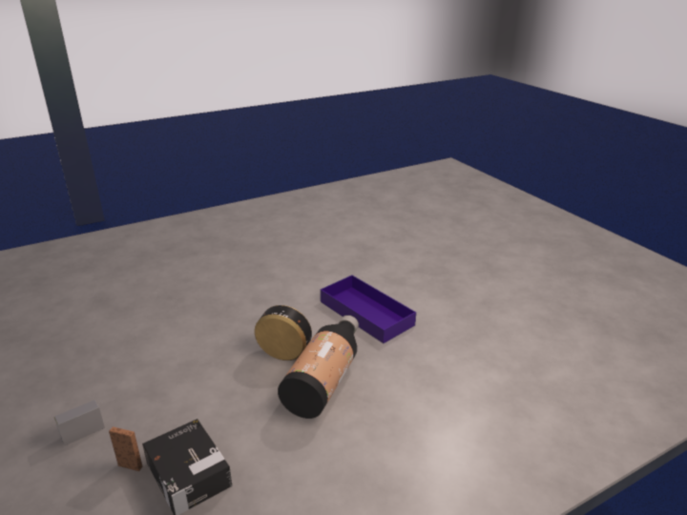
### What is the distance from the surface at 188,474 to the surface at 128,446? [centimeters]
9 cm

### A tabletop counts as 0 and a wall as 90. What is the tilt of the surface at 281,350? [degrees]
90 degrees

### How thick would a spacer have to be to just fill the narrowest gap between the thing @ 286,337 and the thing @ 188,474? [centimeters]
17 cm

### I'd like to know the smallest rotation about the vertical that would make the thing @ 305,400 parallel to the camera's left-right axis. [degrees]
68 degrees

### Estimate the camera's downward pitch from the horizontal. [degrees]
29 degrees

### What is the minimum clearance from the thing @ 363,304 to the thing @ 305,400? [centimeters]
3 cm

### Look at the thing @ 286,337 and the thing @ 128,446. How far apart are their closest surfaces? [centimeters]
24 cm

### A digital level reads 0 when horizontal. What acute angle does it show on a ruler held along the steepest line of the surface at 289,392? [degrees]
90 degrees

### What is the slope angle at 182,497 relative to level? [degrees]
90 degrees

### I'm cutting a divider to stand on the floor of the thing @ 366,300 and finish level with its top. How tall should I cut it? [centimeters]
3 cm

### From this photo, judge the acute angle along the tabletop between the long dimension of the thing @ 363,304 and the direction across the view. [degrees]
49 degrees

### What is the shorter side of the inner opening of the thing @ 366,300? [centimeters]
7 cm

